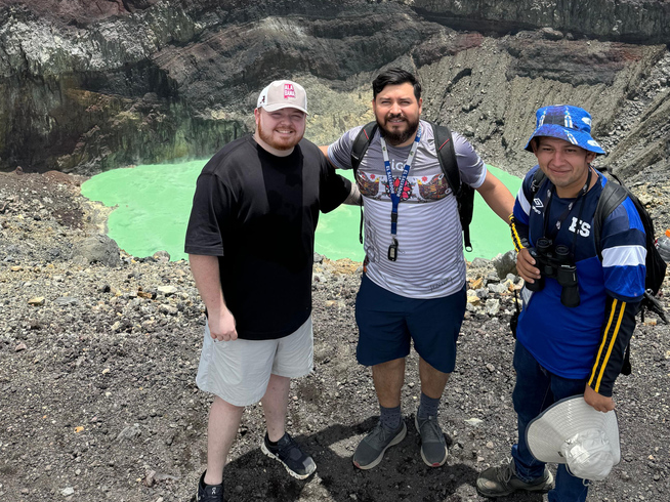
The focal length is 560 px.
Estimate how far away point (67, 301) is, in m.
5.918
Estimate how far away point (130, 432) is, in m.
3.953
